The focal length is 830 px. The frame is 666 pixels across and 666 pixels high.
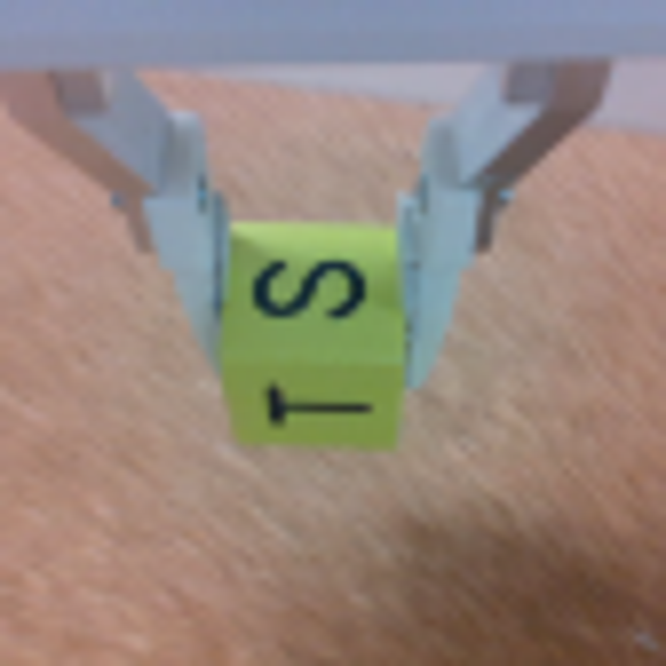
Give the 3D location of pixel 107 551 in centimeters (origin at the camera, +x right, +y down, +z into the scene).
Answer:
(-7.1, 6.6, 25.5)

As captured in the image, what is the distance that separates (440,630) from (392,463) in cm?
5.3

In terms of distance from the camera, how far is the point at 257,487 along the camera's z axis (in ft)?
0.860

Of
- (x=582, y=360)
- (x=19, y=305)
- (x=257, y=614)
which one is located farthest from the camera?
(x=19, y=305)

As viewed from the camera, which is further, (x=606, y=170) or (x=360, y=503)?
(x=606, y=170)

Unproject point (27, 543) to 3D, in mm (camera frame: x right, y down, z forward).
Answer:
(-96, 64, 259)

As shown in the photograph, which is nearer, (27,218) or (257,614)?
(257,614)

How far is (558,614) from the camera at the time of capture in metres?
0.232

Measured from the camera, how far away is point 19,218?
1.132 feet

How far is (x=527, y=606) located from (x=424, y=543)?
0.110 ft

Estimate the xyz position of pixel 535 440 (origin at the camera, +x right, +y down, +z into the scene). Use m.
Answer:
(0.061, 0.033, 0.263)

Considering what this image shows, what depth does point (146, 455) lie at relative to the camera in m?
0.272

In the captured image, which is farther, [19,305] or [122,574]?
[19,305]

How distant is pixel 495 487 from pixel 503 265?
3.47 inches

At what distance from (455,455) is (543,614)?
0.175ft

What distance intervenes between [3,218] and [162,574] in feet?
0.577

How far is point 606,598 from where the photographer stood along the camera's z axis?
0.767 feet

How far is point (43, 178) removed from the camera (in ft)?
1.174

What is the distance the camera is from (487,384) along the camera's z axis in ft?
0.905

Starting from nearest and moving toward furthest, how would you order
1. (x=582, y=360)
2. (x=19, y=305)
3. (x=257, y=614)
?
(x=257, y=614)
(x=582, y=360)
(x=19, y=305)

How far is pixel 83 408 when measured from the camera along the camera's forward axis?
285mm

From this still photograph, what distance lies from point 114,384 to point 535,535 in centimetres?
14.8

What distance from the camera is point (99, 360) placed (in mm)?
296
